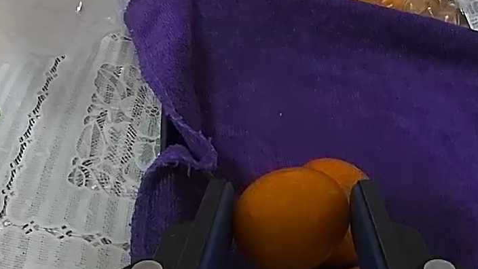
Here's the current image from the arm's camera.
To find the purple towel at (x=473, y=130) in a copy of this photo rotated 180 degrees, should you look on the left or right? left
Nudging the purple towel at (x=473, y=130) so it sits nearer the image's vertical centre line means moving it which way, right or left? left
